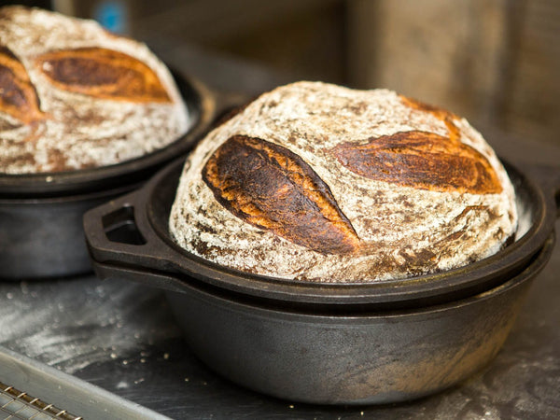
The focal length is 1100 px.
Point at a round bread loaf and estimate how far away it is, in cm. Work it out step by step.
Pixel: (343, 189)
Opposite edges: (177, 189), (513, 191)
Apparent span = √((513 - 177)² + (191 - 189)²) = 336 px
True span ≈ 20.7 cm
Depth = focal length · true span / apparent span = 1100 · 20.7 / 336 = 67.8 cm
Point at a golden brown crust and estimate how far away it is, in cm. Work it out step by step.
Pixel: (420, 162)
Opposite edges: (332, 149), (497, 175)
Apparent span = √((497 - 332)² + (175 - 149)²) = 167 px
True span ≈ 10.3 cm
Depth = focal length · true span / apparent span = 1100 · 10.3 / 167 = 67.8 cm
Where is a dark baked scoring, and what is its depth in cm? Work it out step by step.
Pixel: (279, 195)
Opposite edges: (214, 152), (357, 247)
Apparent span = √((357 - 214)² + (247 - 152)²) = 172 px
True span ≈ 10.5 cm
Depth = focal length · true span / apparent span = 1100 · 10.5 / 172 = 67.2 cm
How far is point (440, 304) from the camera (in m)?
0.634
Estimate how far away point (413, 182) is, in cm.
67.3
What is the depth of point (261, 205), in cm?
67.3
